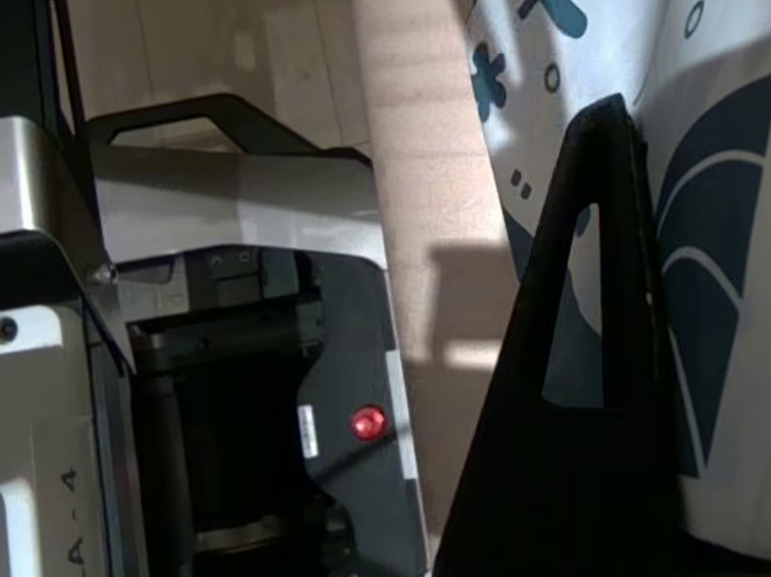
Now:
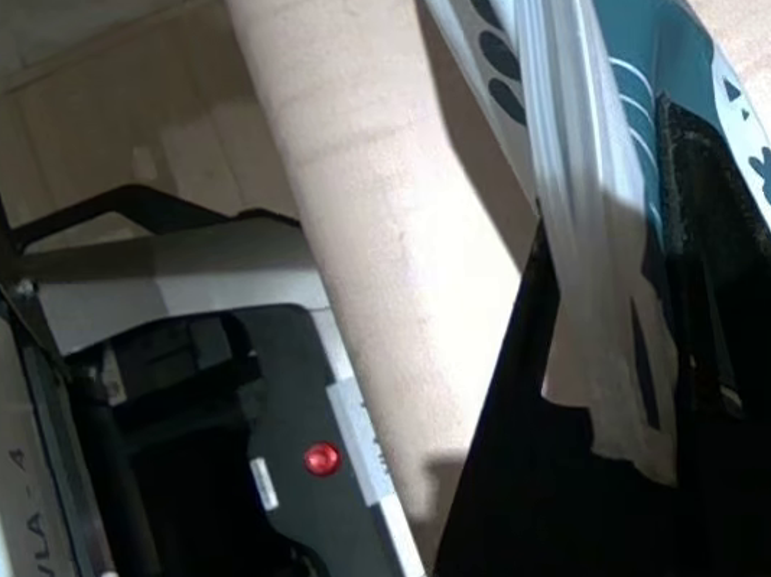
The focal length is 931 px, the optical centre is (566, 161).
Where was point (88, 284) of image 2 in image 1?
[171, 193]
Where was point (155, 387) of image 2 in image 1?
[217, 304]
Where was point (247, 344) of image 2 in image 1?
[314, 278]
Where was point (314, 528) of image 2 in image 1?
[347, 488]
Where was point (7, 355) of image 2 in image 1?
[75, 360]
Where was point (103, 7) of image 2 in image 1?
out of view
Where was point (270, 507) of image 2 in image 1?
[310, 455]
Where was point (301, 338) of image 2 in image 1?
[368, 292]
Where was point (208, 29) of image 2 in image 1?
out of view
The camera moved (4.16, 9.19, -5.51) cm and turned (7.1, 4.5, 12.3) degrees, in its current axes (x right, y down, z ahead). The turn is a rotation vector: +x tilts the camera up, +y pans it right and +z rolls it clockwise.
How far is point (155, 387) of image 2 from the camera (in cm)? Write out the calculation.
Match in image 1: (217, 304)
Lens distortion: small
Without the rotation = (217, 304) rotated by (-7.1, -4.5, -12.3) degrees = (173, 516)
Parallax in y = 516 − 387 = 129 px
Pixels from centre = 516 − 161 = 355 px
Depth = (focal length × move down − pixels from centre × move ahead) ÷ parallax = (931 × 9.19 − 355 × (-5.51)) ÷ 129 = (8555.89 − (-1956.05)) ÷ 129 = 10511.94 ÷ 129 = 81.5 cm
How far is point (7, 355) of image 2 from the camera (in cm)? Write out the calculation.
Match in image 1: (75, 360)
Lens distortion: too large to triangulate
Depth ≈ 42.8 cm
